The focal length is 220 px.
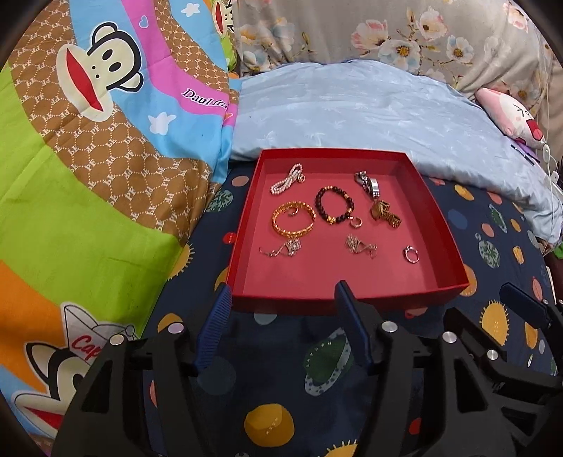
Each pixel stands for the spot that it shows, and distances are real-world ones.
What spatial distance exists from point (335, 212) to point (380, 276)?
0.367ft

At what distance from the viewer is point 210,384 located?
164mm

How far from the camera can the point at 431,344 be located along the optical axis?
0.06 meters

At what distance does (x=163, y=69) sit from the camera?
1.115 ft

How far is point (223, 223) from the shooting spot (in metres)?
0.30

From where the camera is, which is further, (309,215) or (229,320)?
(309,215)

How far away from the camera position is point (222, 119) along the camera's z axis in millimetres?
381

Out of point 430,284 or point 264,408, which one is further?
point 430,284

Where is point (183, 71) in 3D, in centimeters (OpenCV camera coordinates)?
(-24.5, -39.3, 39.6)

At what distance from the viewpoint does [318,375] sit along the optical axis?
16.7cm

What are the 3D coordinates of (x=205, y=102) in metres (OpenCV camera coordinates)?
(-0.171, -0.283, 0.406)

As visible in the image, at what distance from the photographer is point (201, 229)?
302 mm

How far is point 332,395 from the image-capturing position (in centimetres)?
15.2

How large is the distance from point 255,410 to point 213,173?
1.142 feet

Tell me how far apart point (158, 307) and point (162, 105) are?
0.37 metres

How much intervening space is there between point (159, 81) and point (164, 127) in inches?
5.71

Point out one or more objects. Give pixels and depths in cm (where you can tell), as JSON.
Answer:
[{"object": "pearl strand", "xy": [287, 179]}, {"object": "red tray", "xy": [438, 218], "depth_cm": 21.8}]

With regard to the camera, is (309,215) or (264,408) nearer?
(264,408)
